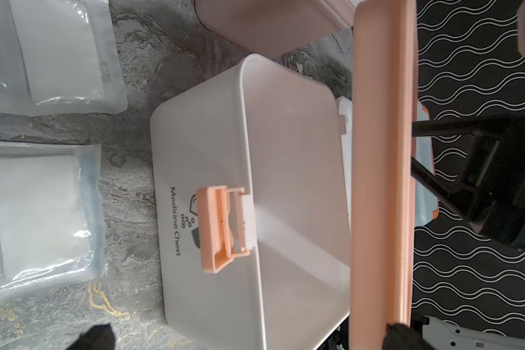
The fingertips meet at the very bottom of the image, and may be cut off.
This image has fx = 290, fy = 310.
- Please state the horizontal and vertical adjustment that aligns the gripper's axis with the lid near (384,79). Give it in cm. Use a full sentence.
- In the tool frame, pointing the fingers straight at the lid near (384,79) calls for a shift of 7.4 cm right and 6.3 cm up.
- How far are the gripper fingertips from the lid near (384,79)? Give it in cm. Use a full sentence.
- From the end effector fingertips to the lid near (384,79) it is 14.4 cm.
